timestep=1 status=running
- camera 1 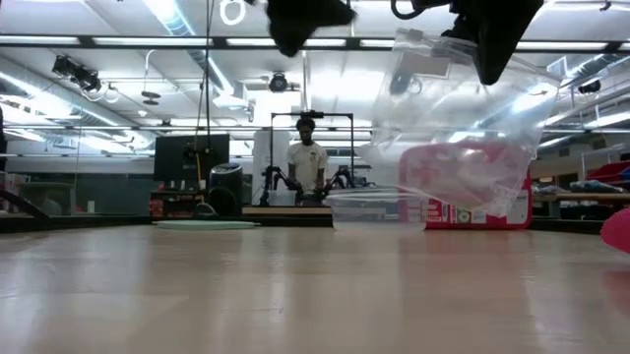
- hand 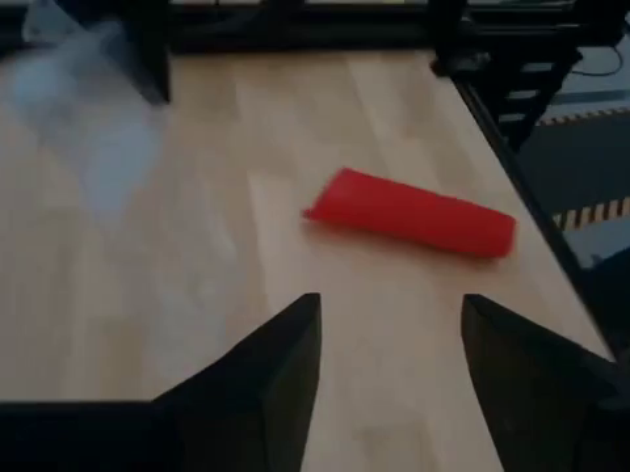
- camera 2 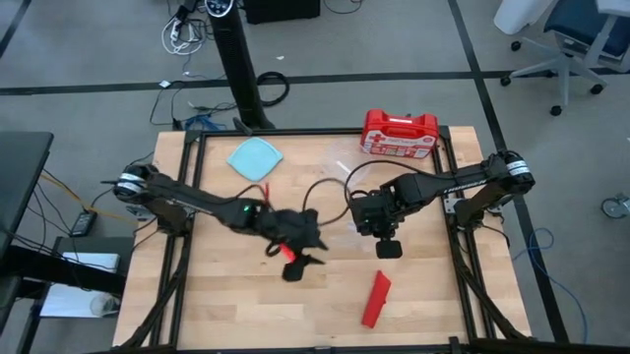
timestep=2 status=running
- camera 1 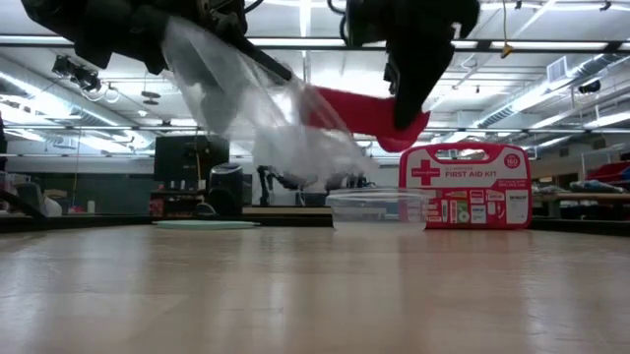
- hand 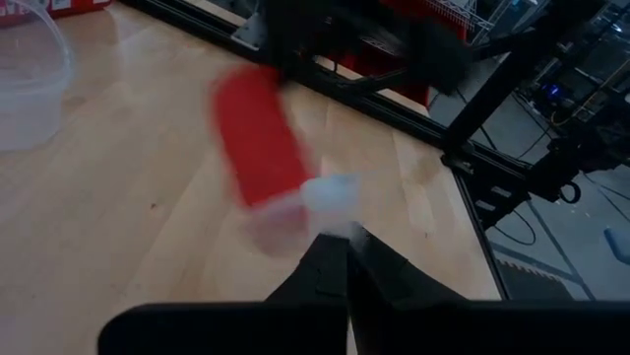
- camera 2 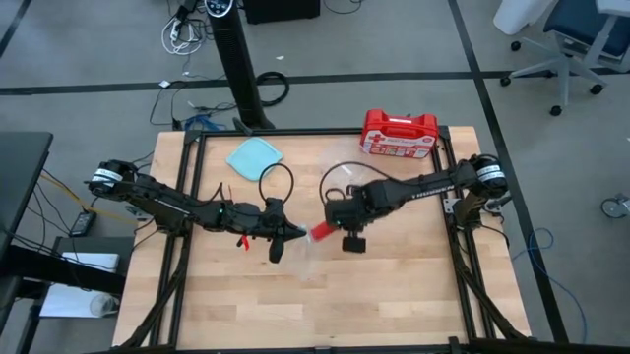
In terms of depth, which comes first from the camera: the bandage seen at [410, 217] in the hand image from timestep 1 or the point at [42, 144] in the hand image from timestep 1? the bandage seen at [410, 217] in the hand image from timestep 1
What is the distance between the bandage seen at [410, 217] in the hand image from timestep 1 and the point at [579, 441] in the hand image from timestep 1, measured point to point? about 10.9 in
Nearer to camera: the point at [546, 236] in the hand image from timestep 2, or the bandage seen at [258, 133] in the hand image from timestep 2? the bandage seen at [258, 133] in the hand image from timestep 2
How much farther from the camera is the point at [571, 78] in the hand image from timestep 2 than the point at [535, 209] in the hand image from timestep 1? 149.4 in
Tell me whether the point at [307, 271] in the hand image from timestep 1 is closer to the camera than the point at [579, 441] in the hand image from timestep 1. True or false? false
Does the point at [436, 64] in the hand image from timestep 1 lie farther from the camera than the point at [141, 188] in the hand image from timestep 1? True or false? true
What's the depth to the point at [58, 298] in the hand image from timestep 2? about 7.7 in
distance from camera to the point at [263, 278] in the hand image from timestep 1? about 12.8 in
